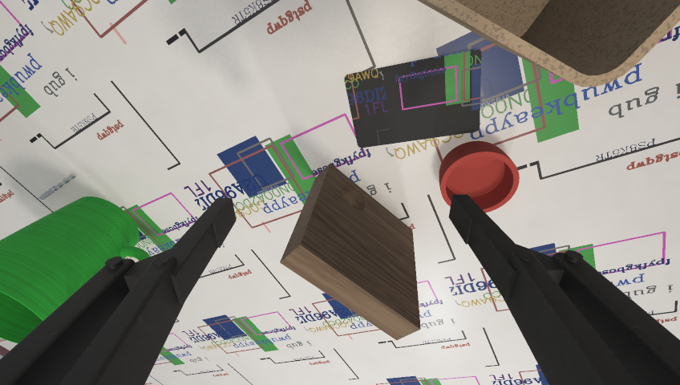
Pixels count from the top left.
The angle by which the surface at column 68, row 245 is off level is 85°.
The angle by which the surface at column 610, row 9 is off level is 90°.
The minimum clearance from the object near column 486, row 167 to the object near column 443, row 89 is 0.7 centimetres.
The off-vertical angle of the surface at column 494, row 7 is 90°.
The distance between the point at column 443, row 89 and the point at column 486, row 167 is 6.5 centimetres.
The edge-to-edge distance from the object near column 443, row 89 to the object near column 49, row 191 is 27.2 centimetres.
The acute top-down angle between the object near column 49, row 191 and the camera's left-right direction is 30°.
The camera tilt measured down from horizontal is 56°.
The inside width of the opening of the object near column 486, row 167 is 4.4 centimetres.
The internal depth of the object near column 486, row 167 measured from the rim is 1.6 centimetres.
